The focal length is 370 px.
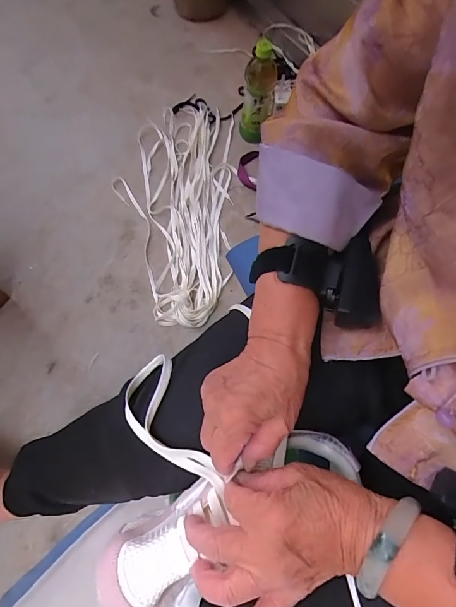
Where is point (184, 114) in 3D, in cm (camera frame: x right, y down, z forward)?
(-11.4, -49.2, 96.4)

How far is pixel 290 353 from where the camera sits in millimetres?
273

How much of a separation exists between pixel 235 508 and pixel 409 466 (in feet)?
0.448

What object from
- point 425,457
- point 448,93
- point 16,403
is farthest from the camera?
point 16,403

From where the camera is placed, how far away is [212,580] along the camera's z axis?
9.92 inches

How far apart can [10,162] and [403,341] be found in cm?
105.8

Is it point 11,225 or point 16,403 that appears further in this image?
point 11,225

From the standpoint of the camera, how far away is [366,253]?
0.315 metres

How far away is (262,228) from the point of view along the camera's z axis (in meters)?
0.301

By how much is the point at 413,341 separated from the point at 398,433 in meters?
0.094

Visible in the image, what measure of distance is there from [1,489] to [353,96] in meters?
0.639

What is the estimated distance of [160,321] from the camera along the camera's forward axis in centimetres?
73.5

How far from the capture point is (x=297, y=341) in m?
0.278

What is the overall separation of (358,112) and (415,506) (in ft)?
0.873

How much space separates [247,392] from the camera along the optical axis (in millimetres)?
263

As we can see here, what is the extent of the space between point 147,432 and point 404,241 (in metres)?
0.258

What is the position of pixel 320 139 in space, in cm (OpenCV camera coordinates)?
(6.7, -11.9, 26.9)

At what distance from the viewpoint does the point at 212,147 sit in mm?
926

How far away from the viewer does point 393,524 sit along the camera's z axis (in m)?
0.231

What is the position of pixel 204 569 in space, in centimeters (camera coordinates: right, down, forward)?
(-1.7, 19.0, 26.4)

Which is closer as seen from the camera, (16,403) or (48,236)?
(16,403)

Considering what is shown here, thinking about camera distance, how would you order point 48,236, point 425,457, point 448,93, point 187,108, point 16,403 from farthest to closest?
point 187,108
point 48,236
point 16,403
point 425,457
point 448,93

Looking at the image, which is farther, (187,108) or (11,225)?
(187,108)
